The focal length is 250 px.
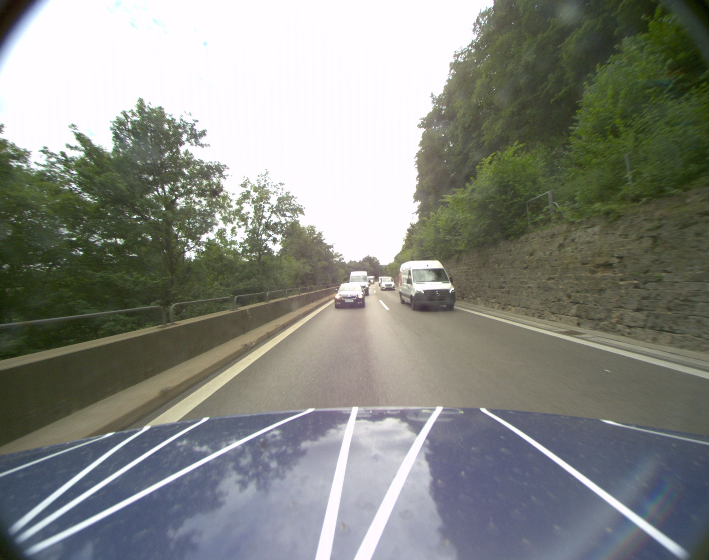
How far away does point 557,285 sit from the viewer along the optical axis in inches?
311

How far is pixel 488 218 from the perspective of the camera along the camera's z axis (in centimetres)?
1258

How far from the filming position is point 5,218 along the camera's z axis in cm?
667

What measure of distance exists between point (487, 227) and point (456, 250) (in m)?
4.94

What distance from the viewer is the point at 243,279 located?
72.0 feet

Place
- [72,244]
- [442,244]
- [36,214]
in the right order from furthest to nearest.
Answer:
1. [442,244]
2. [72,244]
3. [36,214]

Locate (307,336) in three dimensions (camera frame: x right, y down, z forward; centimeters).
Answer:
(-151, 166, 769)

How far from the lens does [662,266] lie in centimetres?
526

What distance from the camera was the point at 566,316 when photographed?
7.33 m

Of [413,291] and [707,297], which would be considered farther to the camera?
[413,291]

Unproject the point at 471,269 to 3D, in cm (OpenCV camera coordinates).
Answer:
(676, -77, 1463)

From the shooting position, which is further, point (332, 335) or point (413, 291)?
point (413, 291)

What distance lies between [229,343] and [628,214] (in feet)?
34.5

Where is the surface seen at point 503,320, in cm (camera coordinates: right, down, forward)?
(546, 141, 922)

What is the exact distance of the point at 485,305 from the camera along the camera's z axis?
1207 centimetres

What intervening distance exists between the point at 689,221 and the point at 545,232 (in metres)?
4.25

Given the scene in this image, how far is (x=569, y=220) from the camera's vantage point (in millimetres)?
8018

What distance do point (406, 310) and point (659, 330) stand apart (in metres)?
8.66

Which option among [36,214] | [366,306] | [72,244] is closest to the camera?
[36,214]

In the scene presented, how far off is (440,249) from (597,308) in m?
13.7

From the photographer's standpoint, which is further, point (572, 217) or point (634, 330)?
point (572, 217)

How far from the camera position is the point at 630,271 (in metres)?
5.84

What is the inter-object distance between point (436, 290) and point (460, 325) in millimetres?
4523
